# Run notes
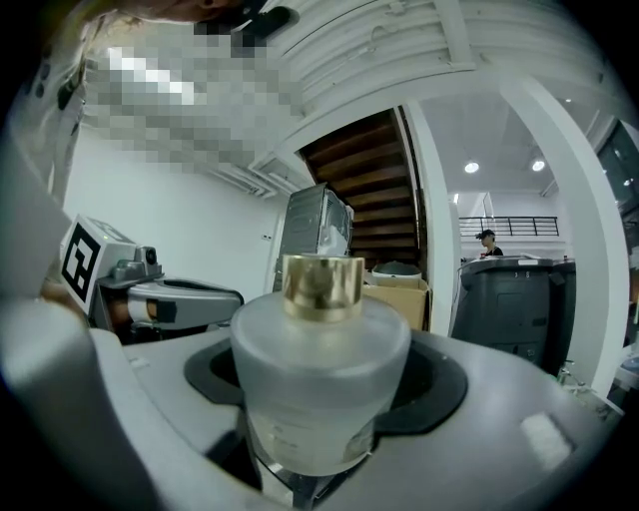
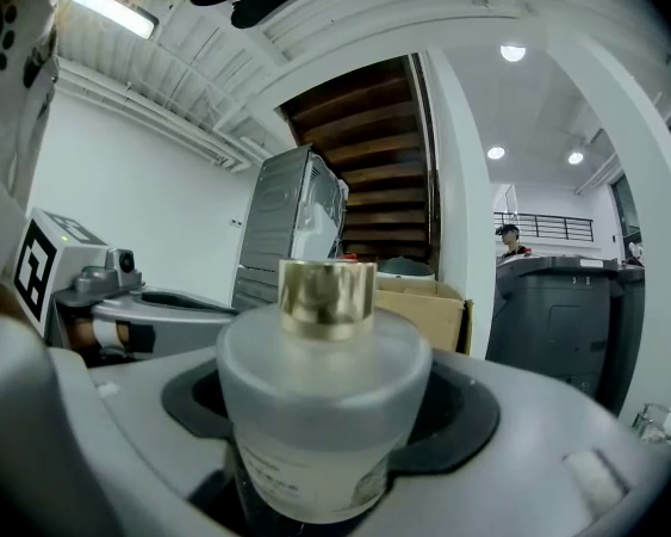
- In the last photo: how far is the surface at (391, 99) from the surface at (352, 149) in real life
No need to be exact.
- 0.6 m
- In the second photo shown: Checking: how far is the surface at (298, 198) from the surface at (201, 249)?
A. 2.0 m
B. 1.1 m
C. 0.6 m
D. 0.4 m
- A.
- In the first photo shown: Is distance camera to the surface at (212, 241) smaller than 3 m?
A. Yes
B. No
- A.
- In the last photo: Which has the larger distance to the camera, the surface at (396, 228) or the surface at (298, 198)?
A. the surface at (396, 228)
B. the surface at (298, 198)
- A.
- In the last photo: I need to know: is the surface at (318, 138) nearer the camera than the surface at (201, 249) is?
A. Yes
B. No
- A.
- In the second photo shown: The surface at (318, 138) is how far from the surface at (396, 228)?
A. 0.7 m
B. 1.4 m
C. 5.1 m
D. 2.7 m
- B.
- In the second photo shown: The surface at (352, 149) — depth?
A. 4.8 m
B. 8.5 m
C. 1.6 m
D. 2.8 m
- C.
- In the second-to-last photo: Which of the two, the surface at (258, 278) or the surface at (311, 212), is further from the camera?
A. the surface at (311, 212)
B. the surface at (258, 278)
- B.
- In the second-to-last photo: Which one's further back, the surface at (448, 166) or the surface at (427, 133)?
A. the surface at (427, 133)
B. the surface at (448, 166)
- B.
